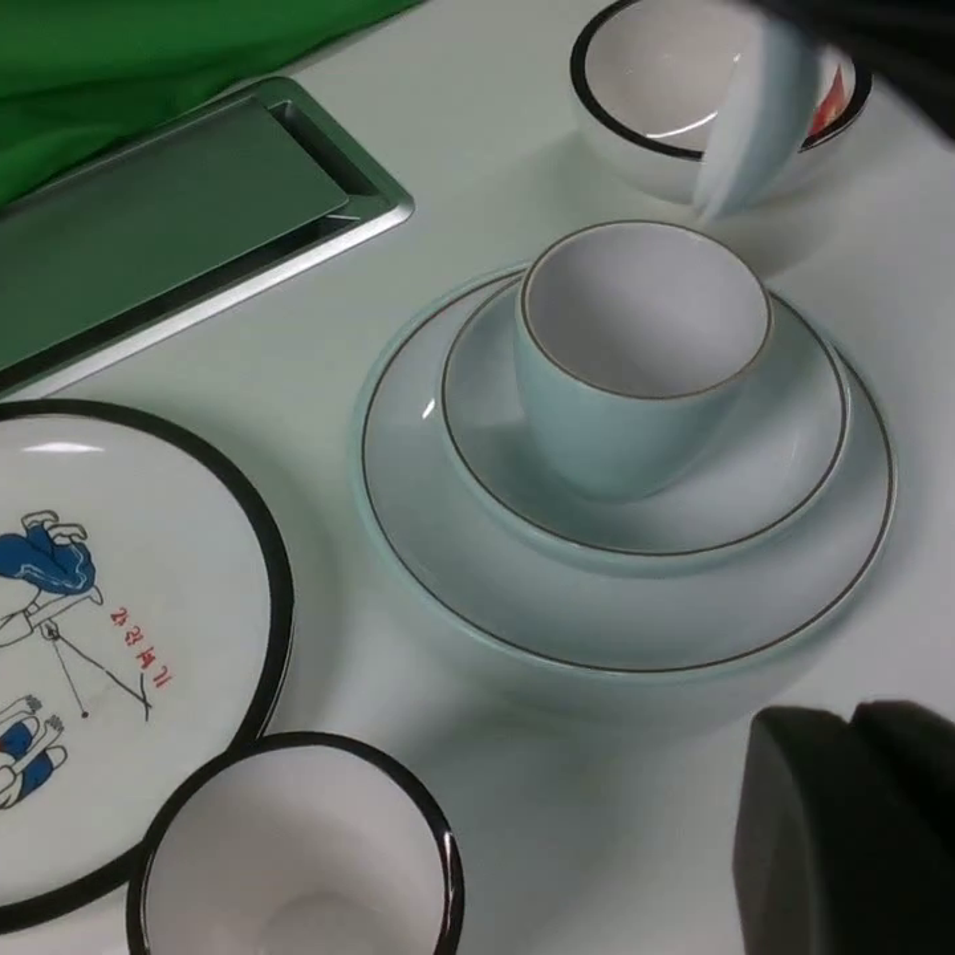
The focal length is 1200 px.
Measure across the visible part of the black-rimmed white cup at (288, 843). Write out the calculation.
Real size ~ 7.2 cm
Opposite edges: (145, 843), (455, 843)
Size in pixels = 455 - 145 = 310 px
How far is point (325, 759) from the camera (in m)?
0.292
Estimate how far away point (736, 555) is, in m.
0.346
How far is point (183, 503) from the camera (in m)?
0.411
